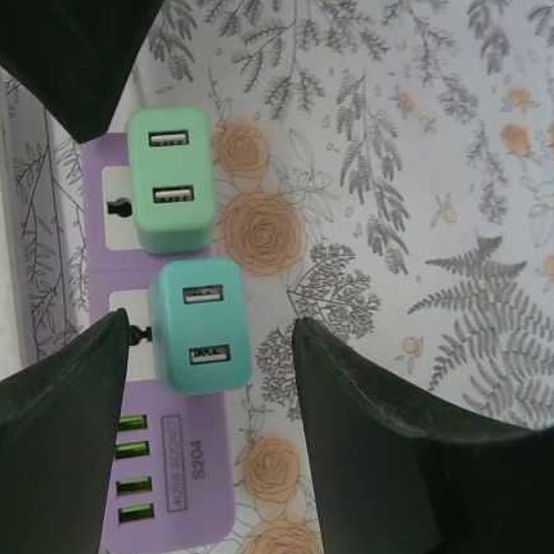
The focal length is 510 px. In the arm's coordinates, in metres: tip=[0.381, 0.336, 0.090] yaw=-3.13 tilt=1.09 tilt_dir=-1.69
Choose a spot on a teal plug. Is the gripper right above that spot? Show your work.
Teal plug: at (201, 325)
Going straight down, the gripper lands at: (209, 326)
Gap right in the image ≈ -0.002 m
Gap up in the image ≈ 0.000 m
Image right, in the arm's axes = (cos(yaw), sin(yaw)) = (cos(-3.13), sin(-3.13)) = (-1.000, -0.012)
Image up, in the arm's axes = (-sin(yaw), cos(yaw)) = (0.012, -1.000)
Move = gap right × image right + gap up × image up = -0.002 × (-1.000, -0.012) + 0.000 × (0.012, -1.000) = (0.002, 0.000) m
Target = tip + move = (0.381, 0.336) + (0.002, 0.000) = (0.383, 0.336) m
Distance to move = √(0.002² + 0.000²) = 0.002 m
Lined up (within 0.02 m)? 0.002 < 0.02, so yes
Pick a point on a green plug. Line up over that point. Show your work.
Green plug: at (171, 180)
Going straight down, the gripper lands at: (209, 326)
Gap right in the image ≈ -0.013 m
Gap up in the image ≈ 0.043 m
Image right, in the arm's axes = (cos(yaw), sin(yaw)) = (cos(-3.13), sin(-3.13)) = (-1.000, -0.012)
Image up, in the arm's axes = (-sin(yaw), cos(yaw)) = (0.012, -1.000)
Move = gap right × image right + gap up × image up = -0.013 × (-1.000, -0.012) + 0.043 × (0.012, -1.000) = (0.014, -0.043) m
Target = tip + move = (0.381, 0.336) + (0.014, -0.043) = (0.395, 0.293) m
Distance to move = √(0.014² + (-0.043)²) = 0.045 m
Lined up before moving (within 0.02 m)? 0.045 ≥ 0.02, so no
